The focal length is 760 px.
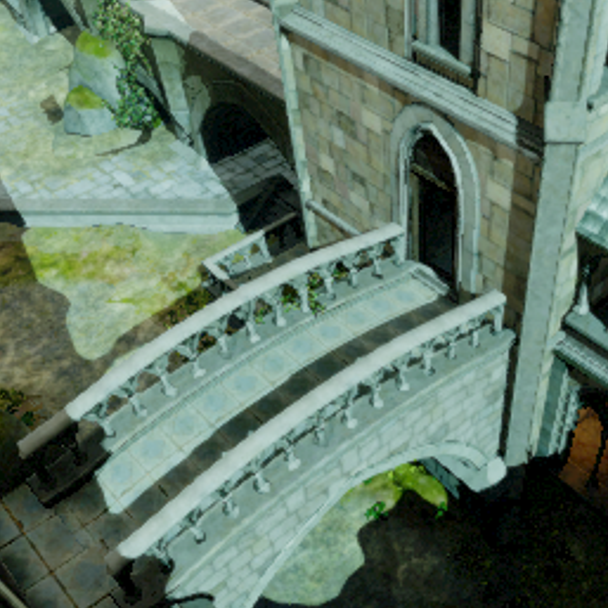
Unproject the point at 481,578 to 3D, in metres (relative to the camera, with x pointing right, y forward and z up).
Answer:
(4.63, 18.34, -7.14)

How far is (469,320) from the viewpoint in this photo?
48.8 ft

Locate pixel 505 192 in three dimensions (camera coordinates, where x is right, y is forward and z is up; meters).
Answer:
(3.81, 14.16, 1.98)

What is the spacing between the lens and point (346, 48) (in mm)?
16189

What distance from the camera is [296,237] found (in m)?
27.3

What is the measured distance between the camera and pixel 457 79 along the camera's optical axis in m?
14.3

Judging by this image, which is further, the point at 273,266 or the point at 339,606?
the point at 273,266

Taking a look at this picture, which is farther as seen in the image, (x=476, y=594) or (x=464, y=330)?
(x=476, y=594)

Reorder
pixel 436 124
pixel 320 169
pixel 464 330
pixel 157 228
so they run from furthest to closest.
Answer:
pixel 157 228, pixel 320 169, pixel 464 330, pixel 436 124

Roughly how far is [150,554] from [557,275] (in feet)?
29.1

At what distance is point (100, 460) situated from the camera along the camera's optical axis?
1457 centimetres

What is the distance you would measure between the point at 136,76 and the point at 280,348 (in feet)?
64.7

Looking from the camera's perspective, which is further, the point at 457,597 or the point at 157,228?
the point at 157,228

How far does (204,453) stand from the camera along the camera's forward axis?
1442 centimetres

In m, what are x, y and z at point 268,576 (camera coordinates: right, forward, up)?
(-0.65, 14.44, -5.39)

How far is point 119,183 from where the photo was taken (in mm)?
31033

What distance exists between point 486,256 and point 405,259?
9.16ft

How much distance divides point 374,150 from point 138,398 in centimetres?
725

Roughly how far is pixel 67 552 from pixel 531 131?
10.9 metres

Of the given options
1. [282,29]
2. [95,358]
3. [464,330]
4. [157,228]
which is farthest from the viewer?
[157,228]

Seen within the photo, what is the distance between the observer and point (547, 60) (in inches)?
483

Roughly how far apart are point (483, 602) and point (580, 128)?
1181 centimetres

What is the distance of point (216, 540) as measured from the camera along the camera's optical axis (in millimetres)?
12750
